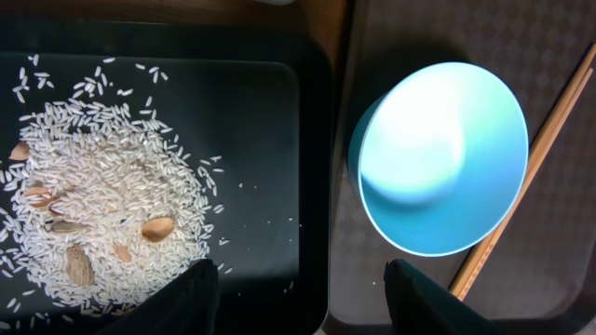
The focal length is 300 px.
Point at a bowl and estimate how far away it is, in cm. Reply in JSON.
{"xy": [438, 154], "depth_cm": 23.2}
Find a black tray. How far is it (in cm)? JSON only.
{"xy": [243, 97], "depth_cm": 19.4}
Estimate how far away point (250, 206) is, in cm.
20.8
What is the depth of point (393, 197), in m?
0.232
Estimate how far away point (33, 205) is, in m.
0.175
